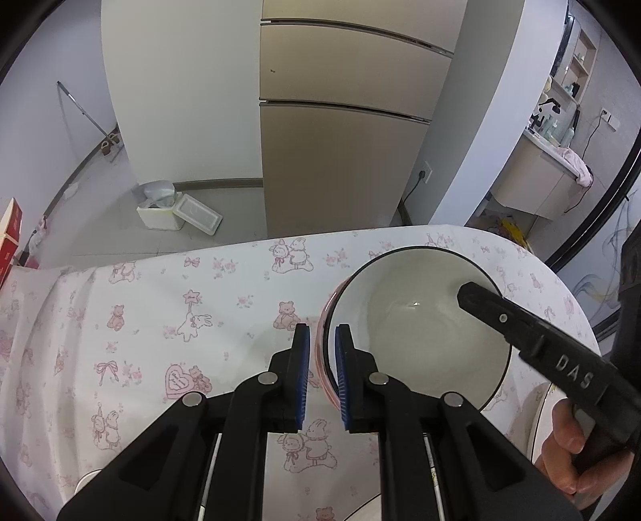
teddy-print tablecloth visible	1.
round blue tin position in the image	Not in frame.
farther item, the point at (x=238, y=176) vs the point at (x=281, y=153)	point at (x=238, y=176)
